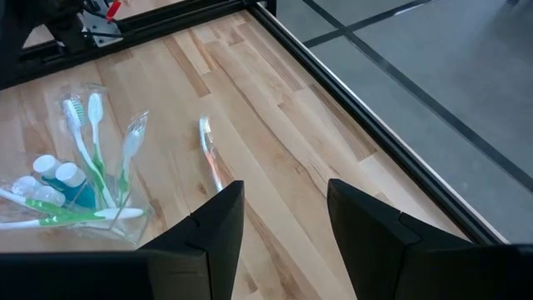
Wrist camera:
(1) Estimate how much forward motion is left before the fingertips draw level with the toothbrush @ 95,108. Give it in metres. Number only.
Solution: 0.184
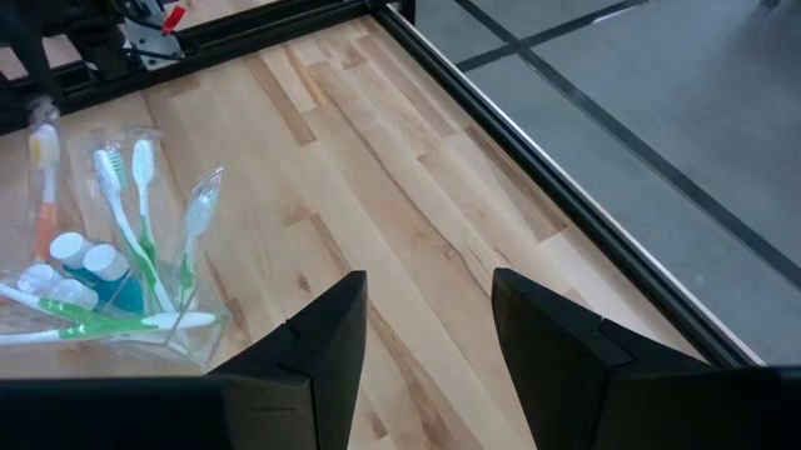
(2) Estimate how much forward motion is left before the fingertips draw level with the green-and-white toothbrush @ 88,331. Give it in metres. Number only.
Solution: 0.134
